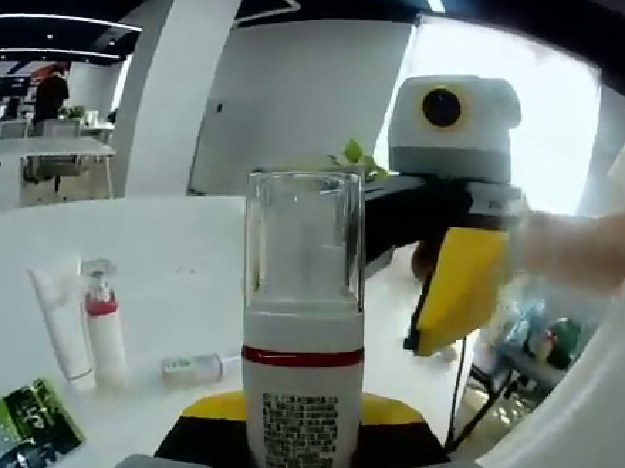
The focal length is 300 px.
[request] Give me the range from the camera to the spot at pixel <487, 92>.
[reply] The camera is 13.1cm from the spot at pixel <487, 92>.
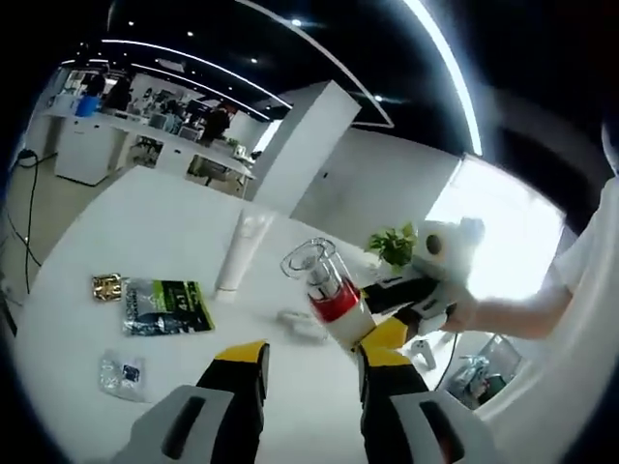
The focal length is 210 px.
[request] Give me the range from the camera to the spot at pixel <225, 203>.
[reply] The camera is 85.7cm from the spot at pixel <225, 203>.
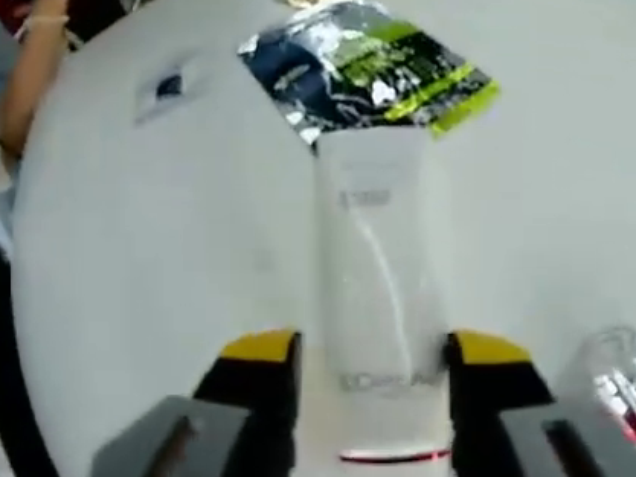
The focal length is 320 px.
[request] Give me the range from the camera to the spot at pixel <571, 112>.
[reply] The camera is 14.9cm from the spot at pixel <571, 112>.
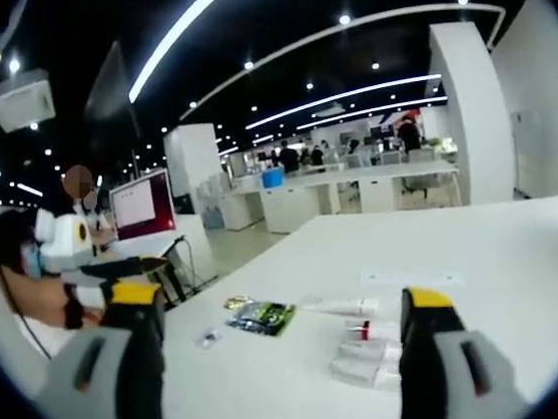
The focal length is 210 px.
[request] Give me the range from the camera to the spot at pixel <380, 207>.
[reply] The camera is 228.7cm from the spot at pixel <380, 207>.
